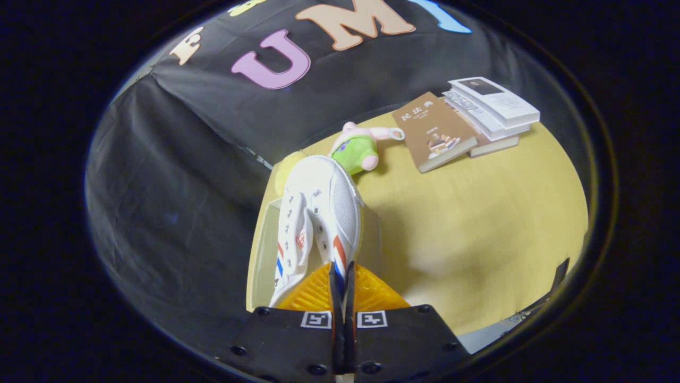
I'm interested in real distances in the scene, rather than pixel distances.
The distance separating the point at (x=196, y=163) and the point at (x=356, y=145) is roughly 0.747 meters.
The distance separating the point at (x=404, y=158) and the point at (x=455, y=199) is roughly 0.194 meters.
The distance separating the point at (x=214, y=119) and the point at (x=267, y=102) is roughly 0.319 meters.
By my estimate, the point at (x=267, y=102) is 0.620 meters from the camera.
The point at (x=196, y=163) sits 0.588 meters from the camera.
The point at (x=214, y=119) is at a depth of 0.618 meters.
The point at (x=455, y=199) appears at a camera distance of 0.328 meters.
Relative to the camera, the point at (x=416, y=186) sits at a depth of 0.394 meters.
